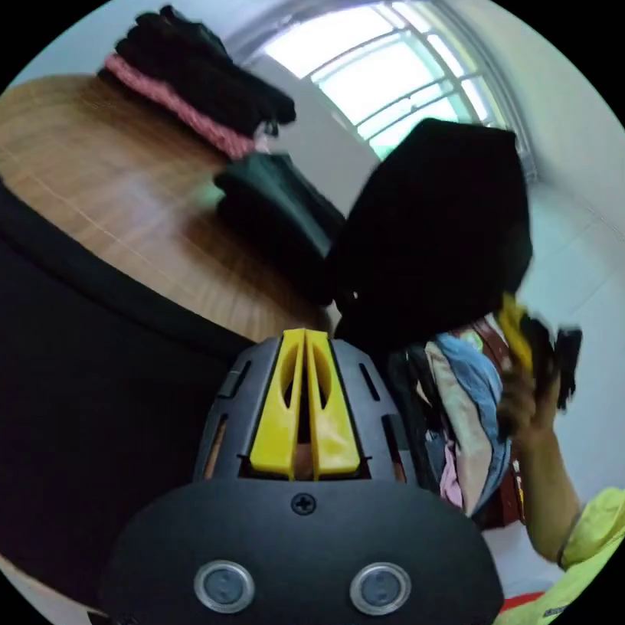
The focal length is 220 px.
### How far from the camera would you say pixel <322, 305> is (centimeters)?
67.2 cm

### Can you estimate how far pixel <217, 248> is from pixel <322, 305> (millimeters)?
364 mm

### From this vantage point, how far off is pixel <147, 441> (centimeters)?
13.9 cm

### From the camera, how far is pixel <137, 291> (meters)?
0.212 m

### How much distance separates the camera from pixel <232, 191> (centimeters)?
39.1 cm

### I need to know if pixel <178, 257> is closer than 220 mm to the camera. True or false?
false

